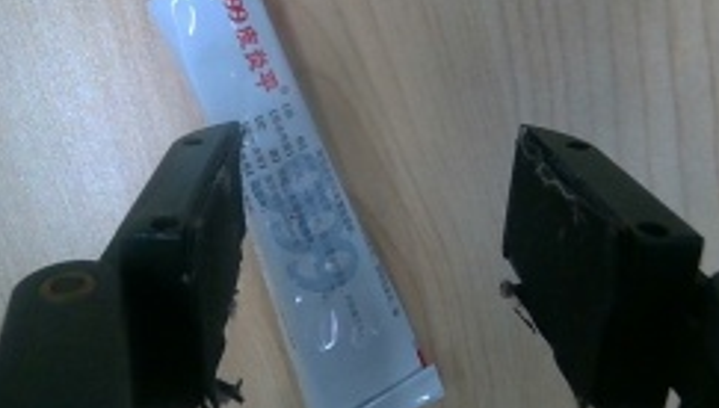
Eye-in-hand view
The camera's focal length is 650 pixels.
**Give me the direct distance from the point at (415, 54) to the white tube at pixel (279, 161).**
4.1 centimetres.

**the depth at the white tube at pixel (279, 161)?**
12.8 centimetres.

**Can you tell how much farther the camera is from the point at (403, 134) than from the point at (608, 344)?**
6.9 centimetres.

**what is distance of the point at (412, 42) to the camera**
14.2 centimetres.

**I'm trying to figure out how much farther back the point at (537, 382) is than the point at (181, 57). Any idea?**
5.0 centimetres.

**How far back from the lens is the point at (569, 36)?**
14.7 centimetres.

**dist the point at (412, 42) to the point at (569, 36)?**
3.6 centimetres.

